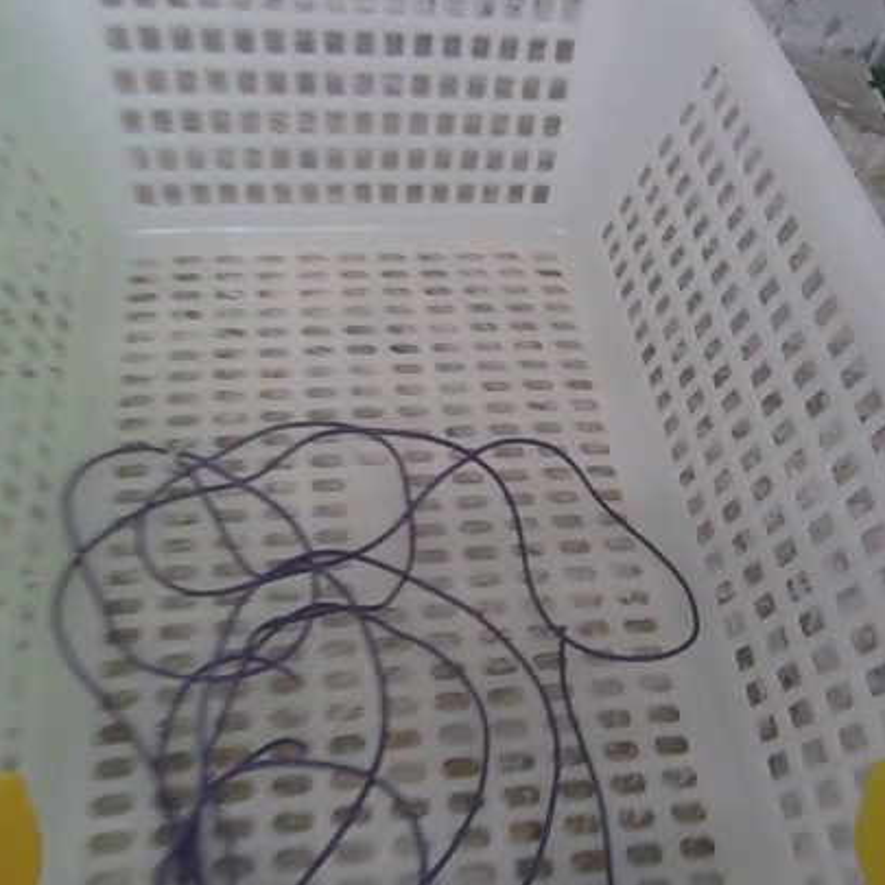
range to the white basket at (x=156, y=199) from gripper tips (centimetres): 29.1
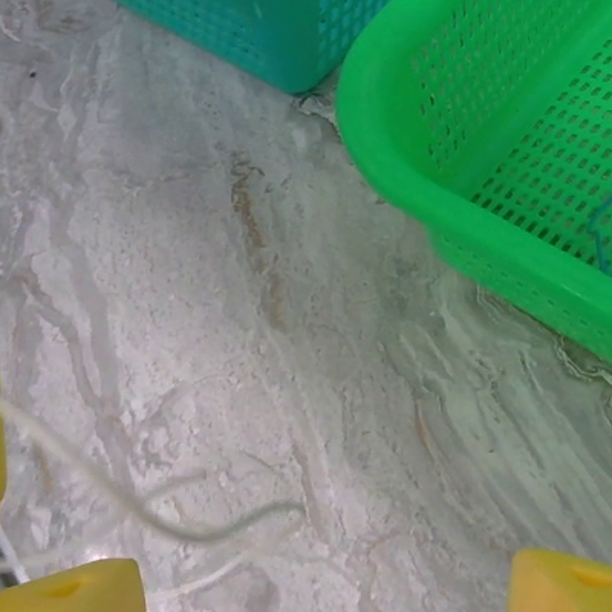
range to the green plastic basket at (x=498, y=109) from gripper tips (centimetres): 29.0
